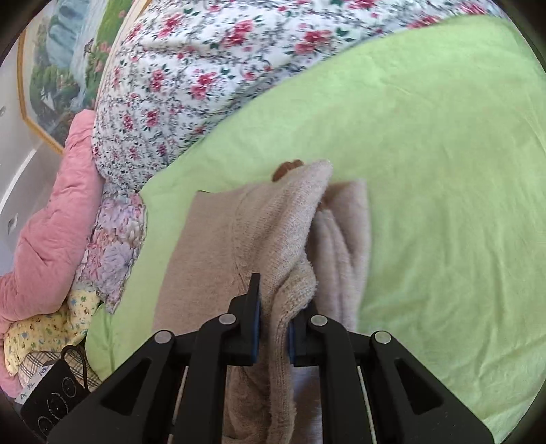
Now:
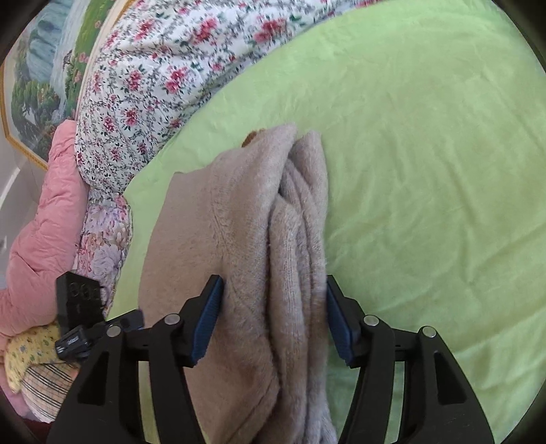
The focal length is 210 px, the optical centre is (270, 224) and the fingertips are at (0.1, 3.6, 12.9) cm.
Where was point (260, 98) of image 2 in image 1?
[296, 119]
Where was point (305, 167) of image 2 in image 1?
[348, 227]
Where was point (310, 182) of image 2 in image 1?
[351, 248]
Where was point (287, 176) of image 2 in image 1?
[326, 235]
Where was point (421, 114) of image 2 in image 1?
[477, 185]
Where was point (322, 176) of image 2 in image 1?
[366, 241]
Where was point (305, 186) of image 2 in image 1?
[345, 253]
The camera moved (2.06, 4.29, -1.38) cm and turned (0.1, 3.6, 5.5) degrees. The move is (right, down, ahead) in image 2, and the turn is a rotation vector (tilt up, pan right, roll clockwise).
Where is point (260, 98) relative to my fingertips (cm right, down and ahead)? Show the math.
Same point in image 1: (296, 119)
Lens distortion: too large to triangulate
Depth by eye ≈ 27.6 cm
Right of the camera ≈ -1.5 cm
Down from the camera ≈ -18.9 cm
Offset = (right, down, depth) − fingertips = (-1.5, -18.9, 27.6) − (0.1, 3.6, 12.9) = (-1.6, -22.5, 14.7) cm
Between the fingers? no
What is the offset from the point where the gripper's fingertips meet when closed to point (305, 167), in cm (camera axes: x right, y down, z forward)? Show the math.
Same point in image 1: (348, 227)
Lens distortion: small
With the camera's turn undone = (348, 227) rotated by (-0.1, -3.6, -5.5) degrees = (333, 221)
Shift in y = 221 − 167 = 54 px
Pixels from centre = 221 − 224 = -3 px
Depth = (focal length × move down − pixels from centre × move ahead) / shift = (210 × 4.29 − (-3) × (-1.38)) / 54 = (900.9 − 4.14) / 54 = 896.76 / 54 = 16.6 cm
Right of the camera ≈ 2.9 cm
Down from the camera ≈ -4.6 cm
Offset = (right, down, depth) − fingertips = (2.9, -4.6, 16.6) − (0.1, 3.6, 12.9) = (2.8, -8.2, 3.7) cm
Between the fingers? no
